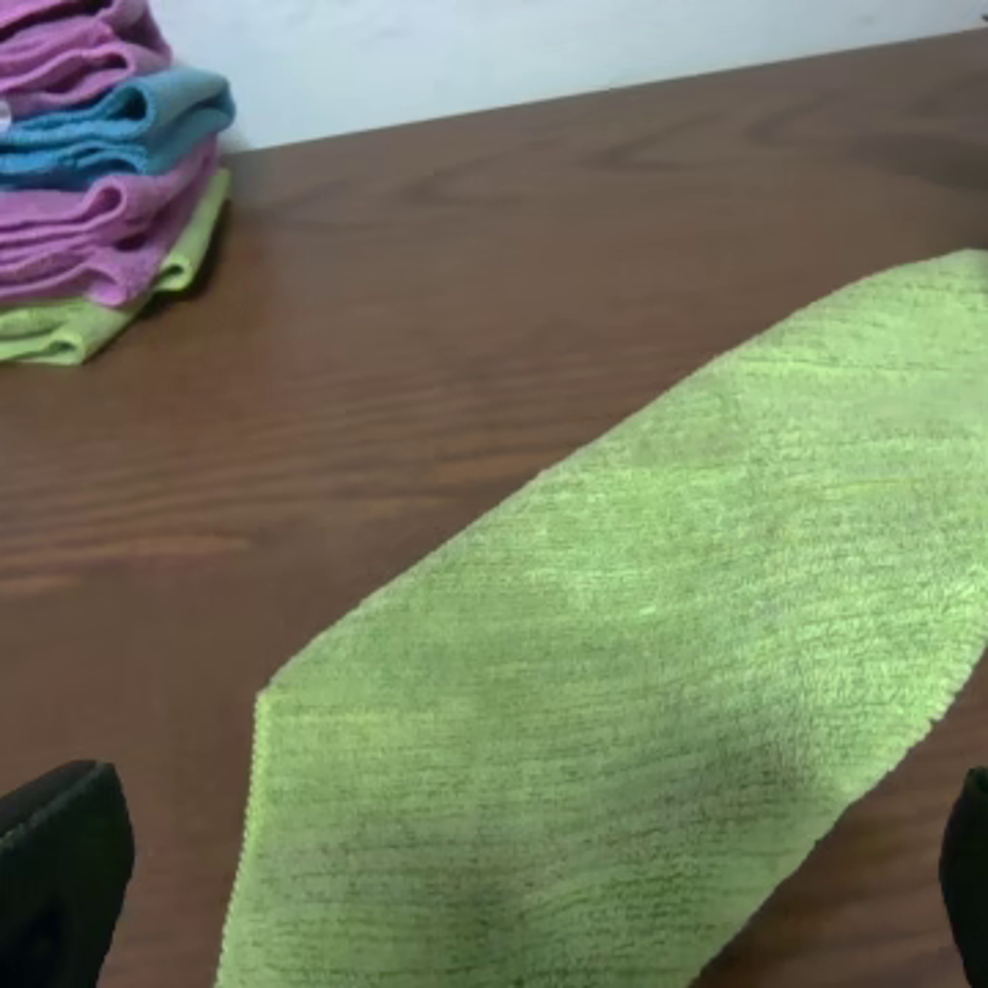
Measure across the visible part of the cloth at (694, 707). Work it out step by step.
True size: about 14.4 cm
Opposite edges: (533, 480), (802, 858)
Size in the image = sqrt((802 - 533)^2 + (858 - 480)^2) = 464 px
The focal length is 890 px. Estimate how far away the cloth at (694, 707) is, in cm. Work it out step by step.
Distance = focal length * true size / size in the image = 890 * 14.4 / 464 = 27.6 cm
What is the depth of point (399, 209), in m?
0.493
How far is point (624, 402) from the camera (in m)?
0.357
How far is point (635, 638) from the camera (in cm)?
26.8
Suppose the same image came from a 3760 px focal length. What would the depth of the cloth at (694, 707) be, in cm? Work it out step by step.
Distance = focal length * true size / size in the image = 3760 * 14.4 / 464 = 116.7 cm
